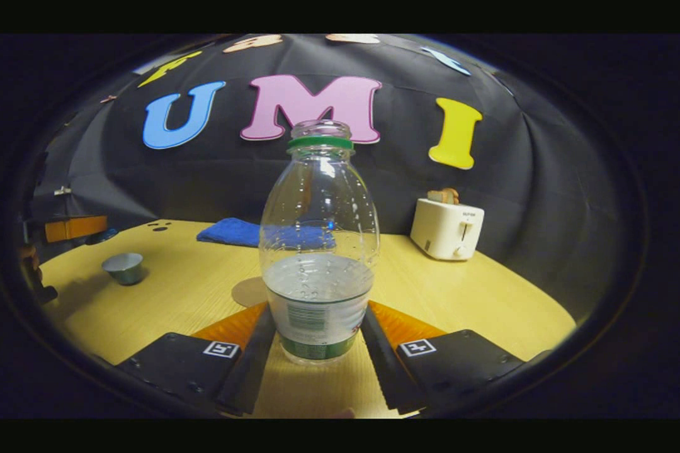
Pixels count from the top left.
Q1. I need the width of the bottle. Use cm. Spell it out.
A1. Six centimetres.

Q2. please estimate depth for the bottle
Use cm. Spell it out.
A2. Nine centimetres.

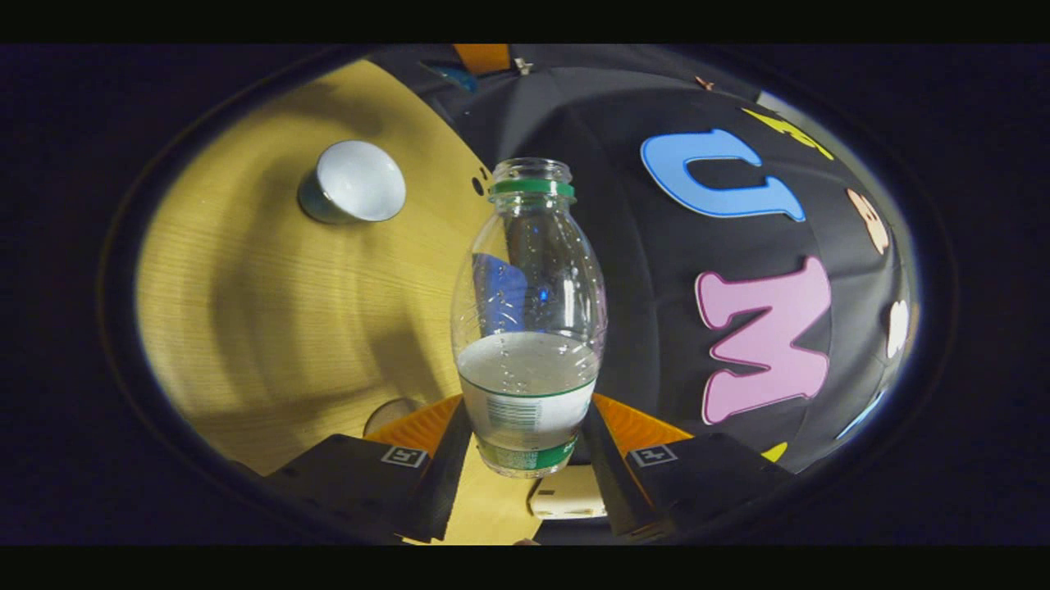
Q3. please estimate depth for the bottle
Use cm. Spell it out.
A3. Nine centimetres.

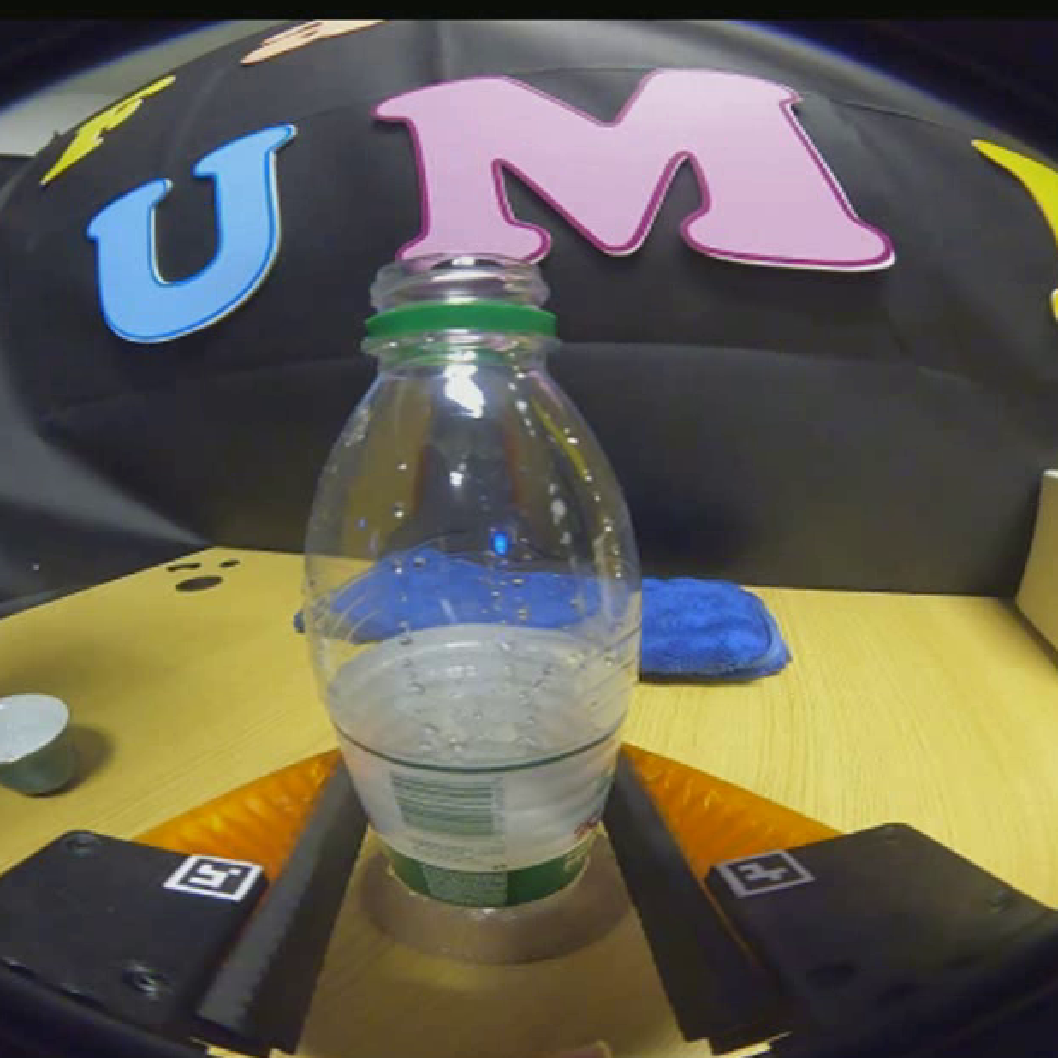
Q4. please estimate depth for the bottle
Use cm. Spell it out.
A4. Nine centimetres.

